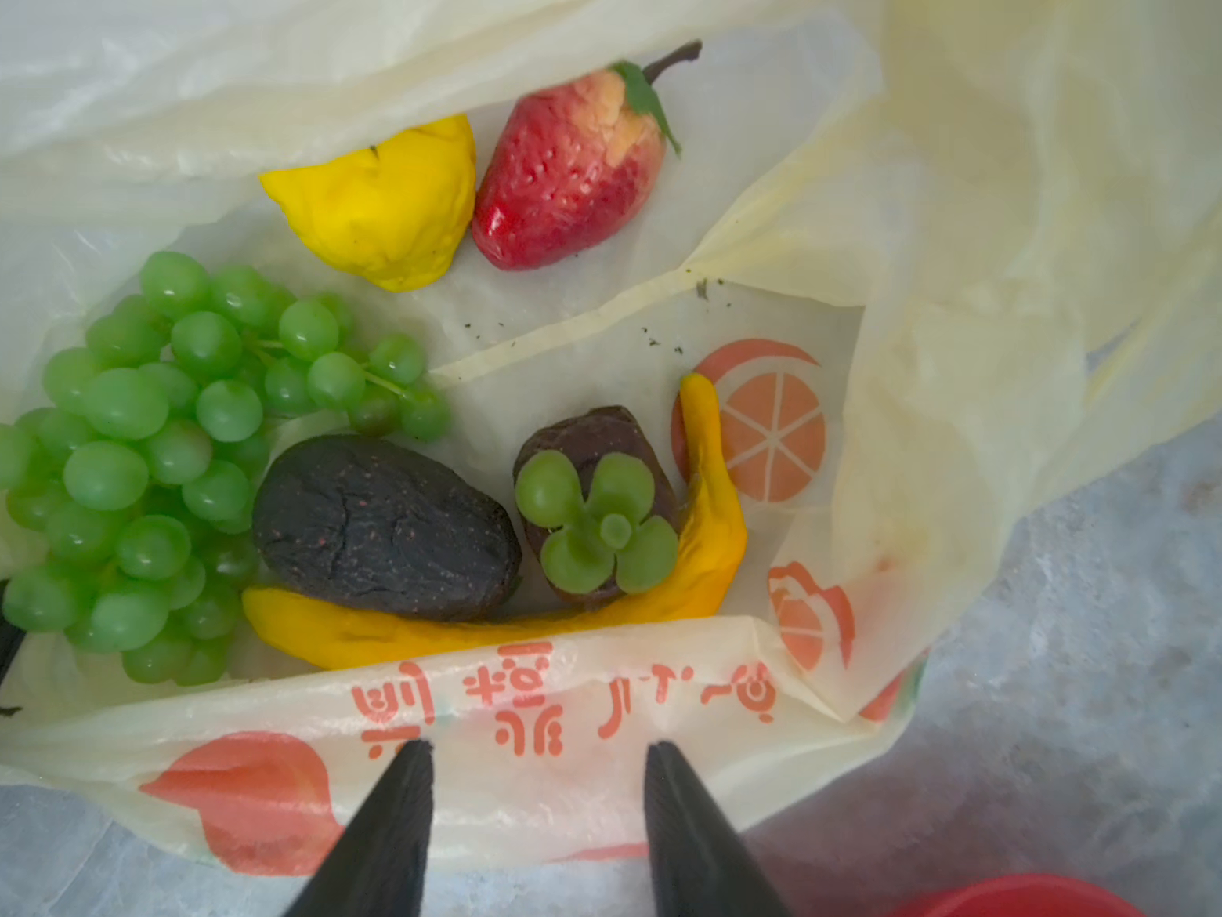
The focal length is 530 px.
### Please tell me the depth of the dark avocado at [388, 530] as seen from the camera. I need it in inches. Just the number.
6.4

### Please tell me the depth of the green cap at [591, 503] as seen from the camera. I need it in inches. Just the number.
5.9

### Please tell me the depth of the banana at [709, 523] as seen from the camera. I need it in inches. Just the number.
7.2

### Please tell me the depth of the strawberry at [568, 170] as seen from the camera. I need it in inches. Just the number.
6.6

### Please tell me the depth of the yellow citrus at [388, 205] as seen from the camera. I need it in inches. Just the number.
6.0

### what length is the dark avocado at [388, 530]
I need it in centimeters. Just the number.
8.3

